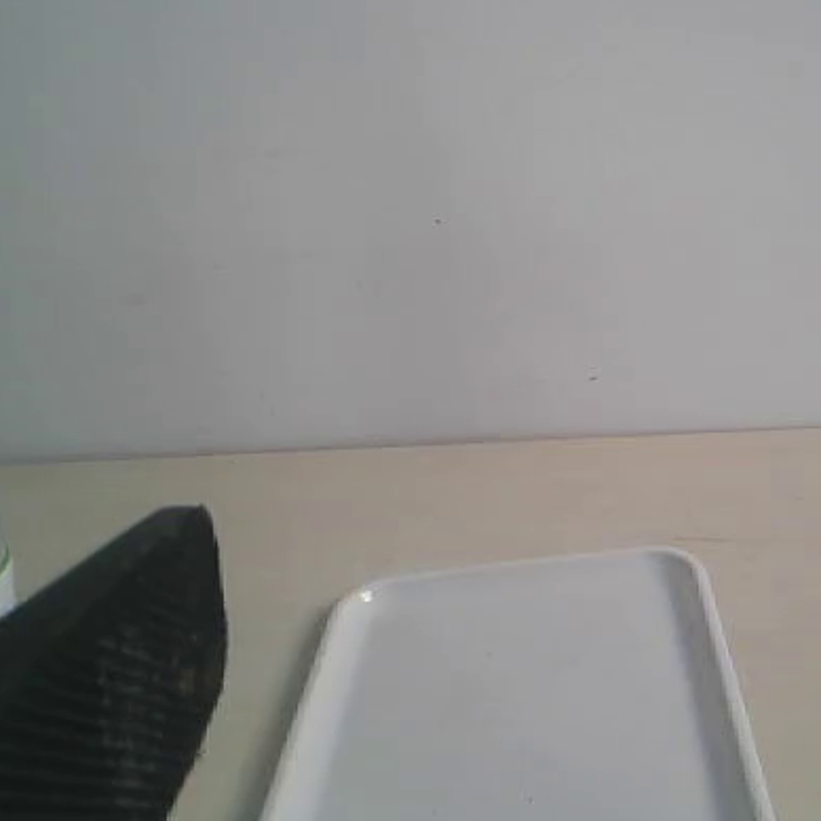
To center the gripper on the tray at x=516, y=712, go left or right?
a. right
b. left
b.
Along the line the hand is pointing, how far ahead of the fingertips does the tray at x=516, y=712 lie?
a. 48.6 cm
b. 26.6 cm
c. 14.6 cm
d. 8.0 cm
b.
